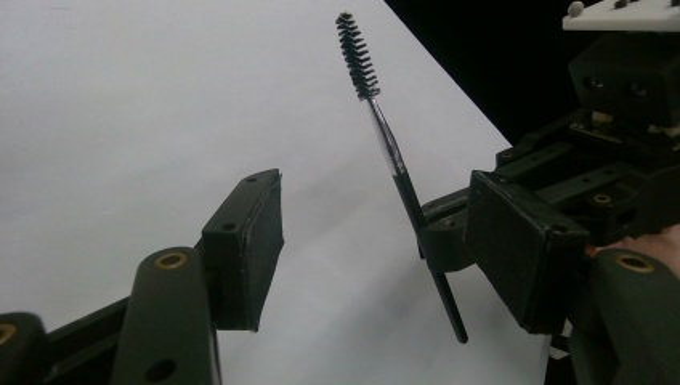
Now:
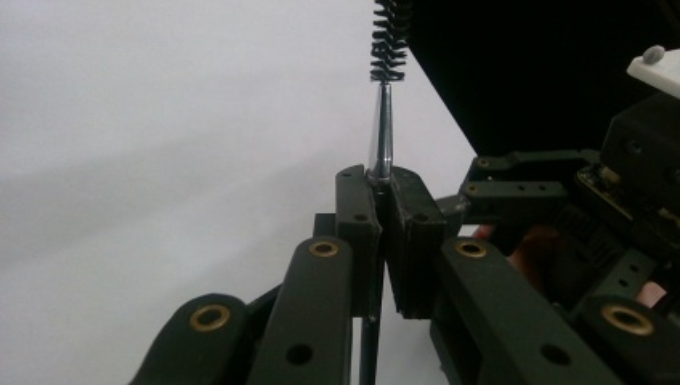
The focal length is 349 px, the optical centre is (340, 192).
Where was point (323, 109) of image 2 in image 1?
[348, 128]
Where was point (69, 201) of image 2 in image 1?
[143, 236]
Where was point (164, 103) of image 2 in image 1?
[208, 144]
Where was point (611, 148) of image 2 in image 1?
moved
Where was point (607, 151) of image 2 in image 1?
moved
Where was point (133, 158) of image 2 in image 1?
[188, 194]
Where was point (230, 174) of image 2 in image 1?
hidden
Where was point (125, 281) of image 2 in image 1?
hidden
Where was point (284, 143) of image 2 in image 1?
[315, 164]
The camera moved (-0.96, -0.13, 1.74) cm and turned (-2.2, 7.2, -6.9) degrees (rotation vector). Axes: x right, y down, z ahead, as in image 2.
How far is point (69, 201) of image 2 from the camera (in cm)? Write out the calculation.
Match in image 1: (143, 236)
Lens distortion: small
Without the rotation = (143, 236) rotated by (2.2, -7.2, 6.9) degrees = (78, 197)
Disparity in x = 78 - 69 = 9 px, too small to triangulate
Depth: about 13.0 cm
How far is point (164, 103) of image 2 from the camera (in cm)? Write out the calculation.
Match in image 1: (208, 144)
Lens distortion: small
Without the rotation = (208, 144) rotated by (2.2, -7.2, 6.9) degrees = (162, 108)
Disparity in y = 108 - 103 = 5 px, too small to triangulate
Depth: about 17.6 cm
